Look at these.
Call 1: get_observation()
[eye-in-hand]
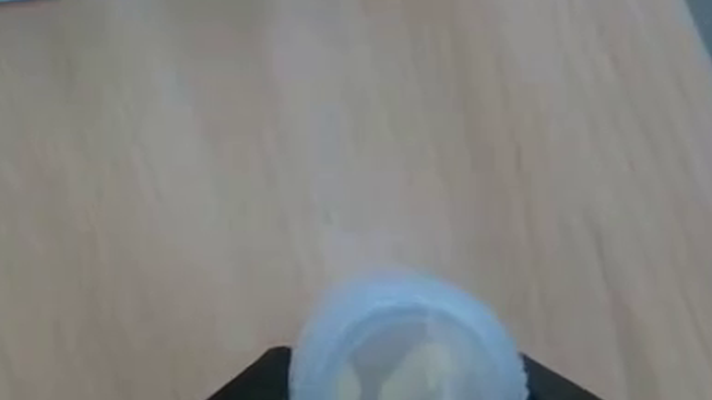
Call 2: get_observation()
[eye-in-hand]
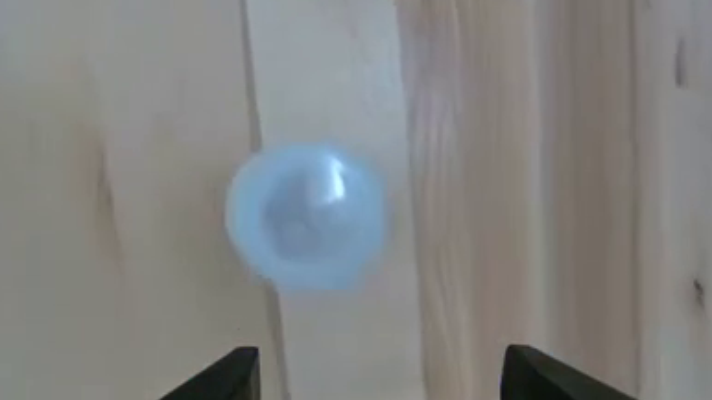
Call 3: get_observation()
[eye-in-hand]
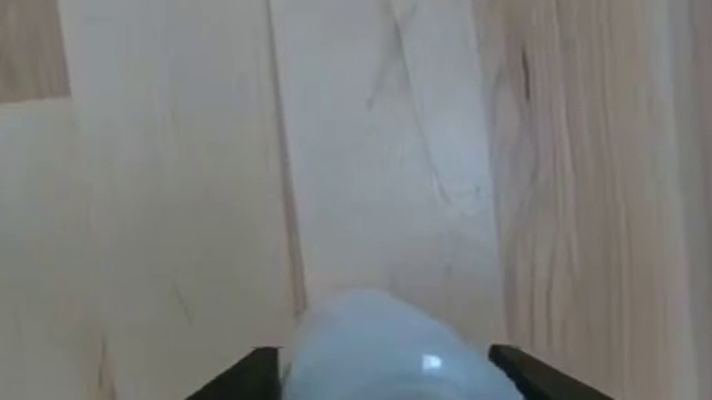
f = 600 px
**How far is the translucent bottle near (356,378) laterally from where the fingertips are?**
0.7 cm to the left.

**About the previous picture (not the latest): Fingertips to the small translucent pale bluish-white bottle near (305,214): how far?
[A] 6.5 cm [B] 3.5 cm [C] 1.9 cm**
[B]

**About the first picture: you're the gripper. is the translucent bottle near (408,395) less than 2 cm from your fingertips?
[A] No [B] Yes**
[A]

